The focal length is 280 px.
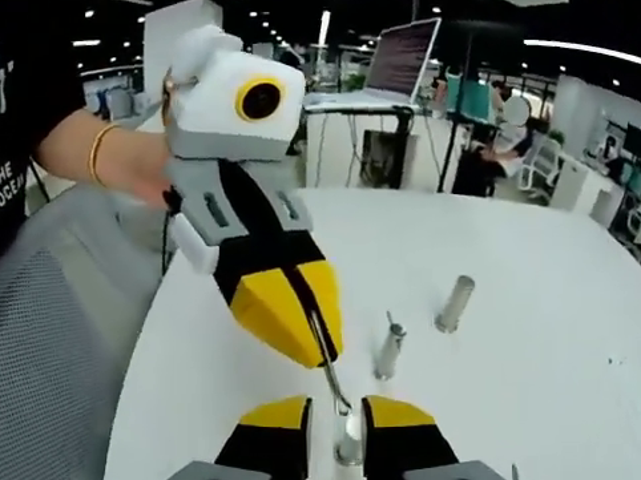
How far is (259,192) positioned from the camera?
0.526 feet

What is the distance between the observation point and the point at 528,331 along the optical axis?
261 millimetres

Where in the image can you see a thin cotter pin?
(334,382)

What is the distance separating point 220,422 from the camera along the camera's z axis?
181mm

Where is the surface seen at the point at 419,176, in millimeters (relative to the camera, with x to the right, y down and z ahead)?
(760, -507, 2056)

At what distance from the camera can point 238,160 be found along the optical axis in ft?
0.53

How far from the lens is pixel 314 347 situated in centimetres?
10.9

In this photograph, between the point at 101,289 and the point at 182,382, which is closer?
the point at 182,382

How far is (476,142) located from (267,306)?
257.9 centimetres

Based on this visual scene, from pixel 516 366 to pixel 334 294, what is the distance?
243 millimetres

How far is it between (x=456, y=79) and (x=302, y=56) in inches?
97.70

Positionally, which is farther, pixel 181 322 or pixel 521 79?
pixel 521 79

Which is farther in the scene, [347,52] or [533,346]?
[347,52]

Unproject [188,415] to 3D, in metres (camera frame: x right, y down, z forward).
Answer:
(-0.112, 0.142, 0.181)

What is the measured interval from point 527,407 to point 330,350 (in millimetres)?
232

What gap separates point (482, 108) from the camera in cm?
141.0

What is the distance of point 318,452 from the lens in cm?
16.5

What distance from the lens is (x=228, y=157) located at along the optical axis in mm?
156
